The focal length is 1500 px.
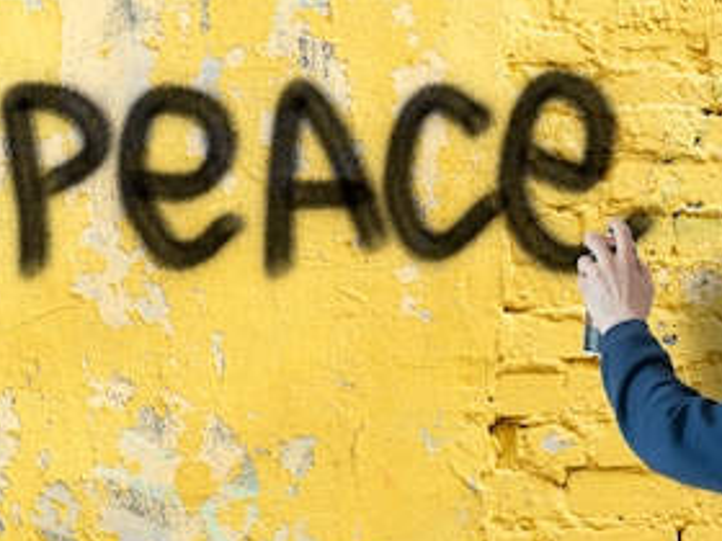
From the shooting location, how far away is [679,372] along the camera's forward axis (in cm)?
338

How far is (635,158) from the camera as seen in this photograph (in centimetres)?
331

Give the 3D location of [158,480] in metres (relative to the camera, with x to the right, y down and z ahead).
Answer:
(-0.45, 0.47, 3.42)

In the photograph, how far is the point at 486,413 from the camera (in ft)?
11.2

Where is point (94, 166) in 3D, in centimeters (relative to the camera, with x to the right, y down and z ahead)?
(-58, -23, 330)

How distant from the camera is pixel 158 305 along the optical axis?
335 centimetres

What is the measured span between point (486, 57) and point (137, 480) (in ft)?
4.01

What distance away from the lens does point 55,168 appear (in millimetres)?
3294

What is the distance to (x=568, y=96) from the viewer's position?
3295 mm

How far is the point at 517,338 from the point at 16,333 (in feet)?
3.65

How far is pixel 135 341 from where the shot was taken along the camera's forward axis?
11.1ft

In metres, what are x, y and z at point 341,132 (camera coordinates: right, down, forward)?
(-0.04, -0.30, 3.30)

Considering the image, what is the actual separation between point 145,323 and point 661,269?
1.16 meters

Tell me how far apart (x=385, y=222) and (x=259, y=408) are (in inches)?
19.9

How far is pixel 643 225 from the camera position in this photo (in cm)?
334

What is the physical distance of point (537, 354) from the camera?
3.39 metres

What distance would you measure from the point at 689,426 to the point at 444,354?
119cm

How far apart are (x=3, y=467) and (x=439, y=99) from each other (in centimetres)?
127
